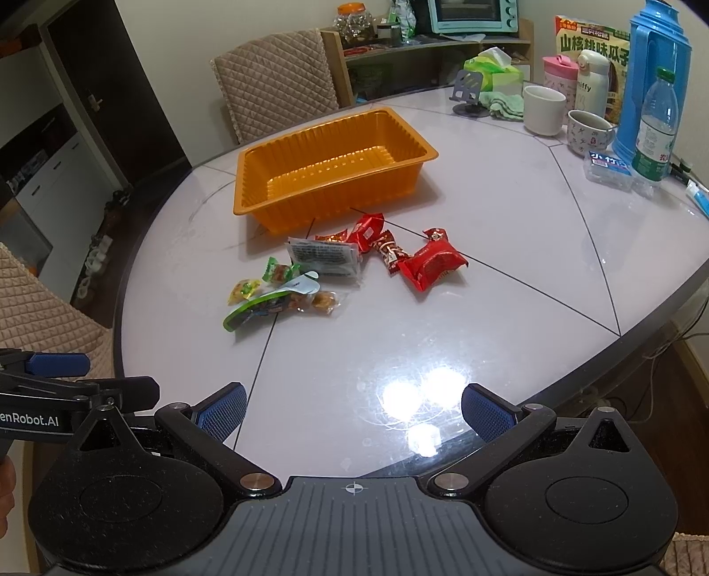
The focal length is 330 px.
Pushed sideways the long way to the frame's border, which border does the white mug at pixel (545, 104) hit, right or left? Left
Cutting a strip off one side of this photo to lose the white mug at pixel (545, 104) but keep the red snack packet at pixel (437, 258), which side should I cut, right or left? Right
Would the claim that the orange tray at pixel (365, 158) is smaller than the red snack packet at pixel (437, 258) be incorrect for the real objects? Yes
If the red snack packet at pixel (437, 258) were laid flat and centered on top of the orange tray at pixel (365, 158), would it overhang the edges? No
